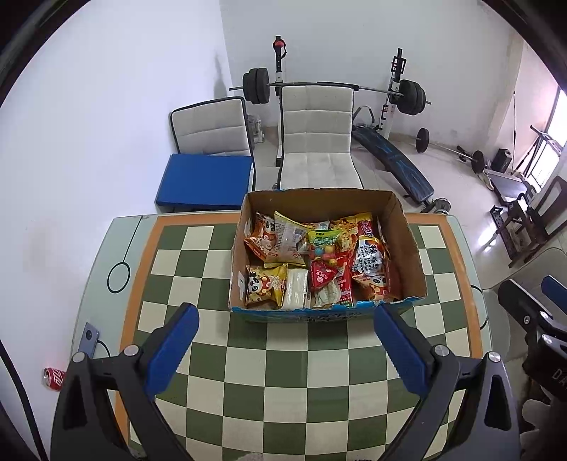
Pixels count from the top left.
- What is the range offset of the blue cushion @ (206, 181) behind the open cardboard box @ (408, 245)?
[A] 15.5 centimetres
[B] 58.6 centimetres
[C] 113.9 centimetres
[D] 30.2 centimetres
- [B]
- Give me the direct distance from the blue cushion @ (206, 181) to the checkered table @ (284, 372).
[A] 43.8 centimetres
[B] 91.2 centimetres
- [B]
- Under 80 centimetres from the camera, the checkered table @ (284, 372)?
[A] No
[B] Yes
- [B]
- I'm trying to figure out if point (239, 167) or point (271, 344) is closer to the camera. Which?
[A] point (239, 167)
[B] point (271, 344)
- [B]
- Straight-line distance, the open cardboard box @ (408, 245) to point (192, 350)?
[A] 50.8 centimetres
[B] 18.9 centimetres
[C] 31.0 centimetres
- [A]
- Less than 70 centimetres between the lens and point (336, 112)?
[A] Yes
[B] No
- [B]
